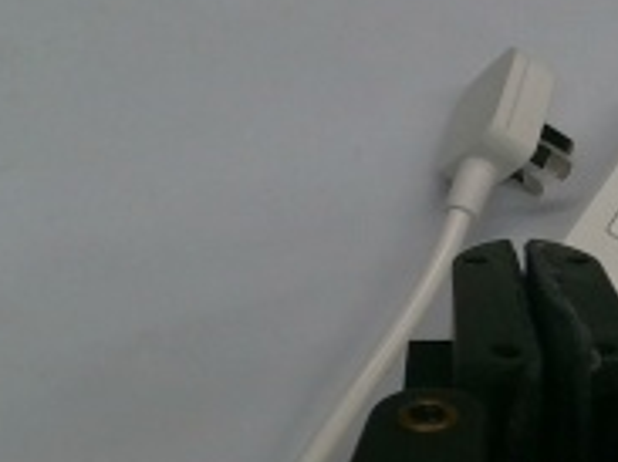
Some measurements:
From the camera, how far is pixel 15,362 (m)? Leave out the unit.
0.229

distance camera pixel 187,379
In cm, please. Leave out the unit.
22.0

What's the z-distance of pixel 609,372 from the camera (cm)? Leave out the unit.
7.4

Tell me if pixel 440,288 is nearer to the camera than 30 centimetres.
Yes.

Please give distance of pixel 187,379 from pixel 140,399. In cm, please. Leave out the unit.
1.4

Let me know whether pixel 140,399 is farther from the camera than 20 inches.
No.

